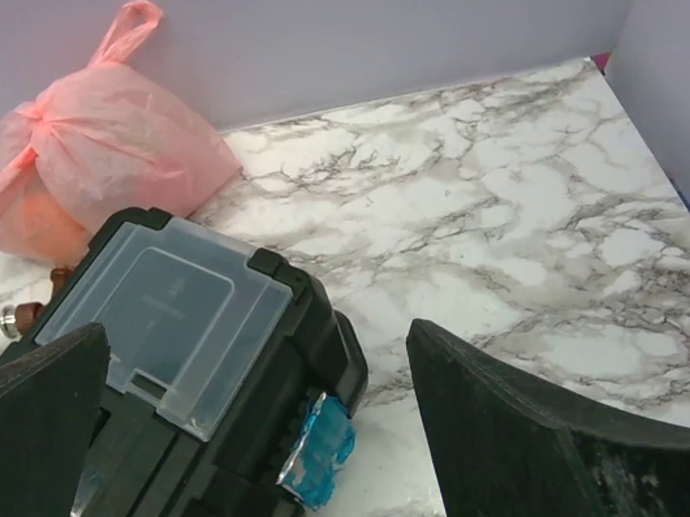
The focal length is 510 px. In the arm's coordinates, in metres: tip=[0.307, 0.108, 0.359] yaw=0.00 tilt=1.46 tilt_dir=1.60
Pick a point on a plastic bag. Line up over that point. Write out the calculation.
Plastic bag: at (107, 141)
Where the gripper would land: (354, 512)
Error right in the picture ≈ -0.211 m
Error up in the picture ≈ 0.334 m
Picture right, in the arm's axes = (cos(yaw), sin(yaw)) = (cos(0.00), sin(0.00)) = (1.000, 0.000)
Picture up, in the arm's axes = (-sin(yaw), cos(yaw)) = (0.000, 1.000)
Move = error right × picture right + error up × picture up = -0.211 × (1.000, 0.000) + 0.334 × (0.000, 1.000) = (-0.211, 0.334) m
Goal = tip + move = (0.307, 0.108) + (-0.211, 0.334) = (0.096, 0.442) m
Distance to move = √((-0.211)² + 0.334²) = 0.395 m
Lined up already (within 0.02 m)? 0.395 ≥ 0.02, so no
